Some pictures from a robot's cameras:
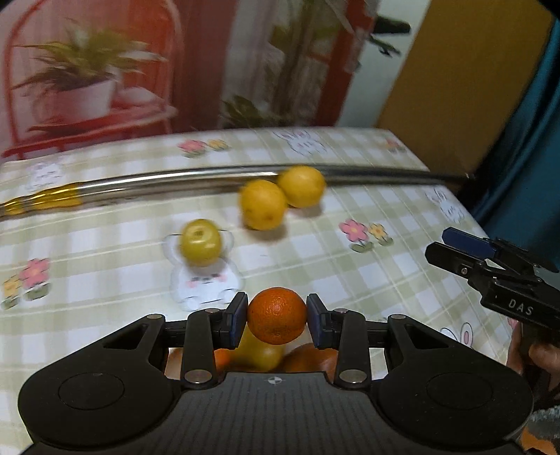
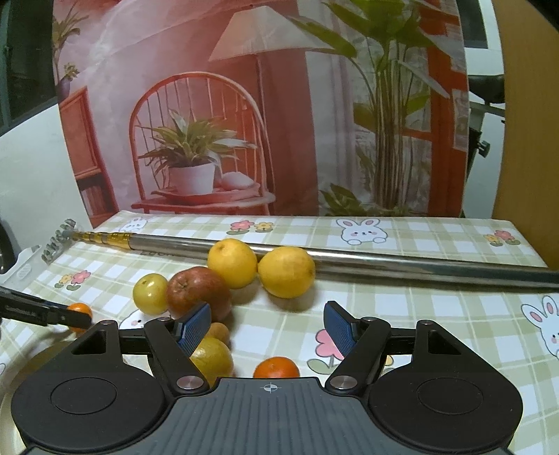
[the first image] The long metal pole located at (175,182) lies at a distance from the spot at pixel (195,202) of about 3.6 centimeters.
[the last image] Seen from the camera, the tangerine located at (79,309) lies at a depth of 24.6 centimeters.
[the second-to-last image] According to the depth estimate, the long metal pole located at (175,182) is 30.5 centimeters from the camera.
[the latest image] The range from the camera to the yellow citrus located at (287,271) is 25.8 centimeters.
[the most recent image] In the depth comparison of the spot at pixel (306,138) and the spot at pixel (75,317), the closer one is the spot at pixel (75,317).
